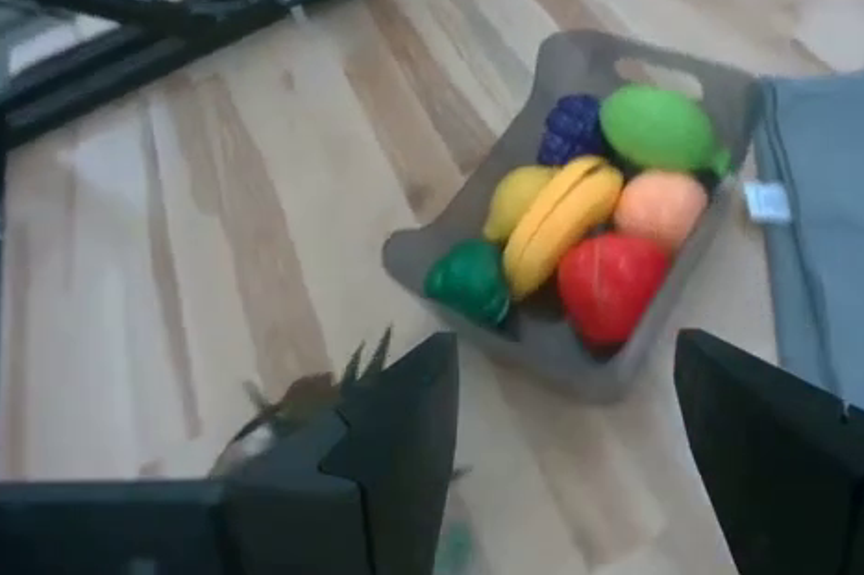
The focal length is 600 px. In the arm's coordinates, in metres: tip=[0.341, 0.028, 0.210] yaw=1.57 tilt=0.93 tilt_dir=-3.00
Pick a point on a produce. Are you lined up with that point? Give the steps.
Produce: at (613, 267)
Going straight down, the gripper lands at: (616, 519)
Error right in the image: about 0.010 m
Error up in the image: about 0.114 m
Image right, in the arm's axes = (cos(yaw), sin(yaw)) = (cos(1.57), sin(1.57)) = (0.001, 1.000)
Image up, in the arm's axes = (-sin(yaw), cos(yaw)) = (-1.000, 0.001)
Move = error right * image right + error up * image up = 0.010 * (0.001, 1.000) + 0.114 * (-1.000, 0.001) = (-0.114, 0.010) m
Target = tip + move = (0.341, 0.028) + (-0.114, 0.010) = (0.227, 0.038) m
Distance to move = sqrt((-0.114)^2 + 0.010^2) = 0.114 m
Lined up (within 0.02 m)? 0.114 >= 0.02, so no
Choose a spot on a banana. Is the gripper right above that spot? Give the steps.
Banana: at (572, 206)
Going straight down, the gripper lands at: (616, 519)
Error right in the image: about -0.009 m
Error up in the image: about 0.153 m
Image right, in the arm's axes = (cos(yaw), sin(yaw)) = (cos(1.57), sin(1.57)) = (0.001, 1.000)
Image up, in the arm's axes = (-sin(yaw), cos(yaw)) = (-1.000, 0.001)
Move = error right * image right + error up * image up = -0.009 * (0.001, 1.000) + 0.153 * (-1.000, 0.001) = (-0.153, -0.009) m
Target = tip + move = (0.341, 0.028) + (-0.153, -0.009) = (0.188, 0.019) m
Distance to move = sqrt((-0.153)^2 + (-0.009)^2) = 0.153 m
Lined up (within 0.02 m)? 0.153 >= 0.02, so no
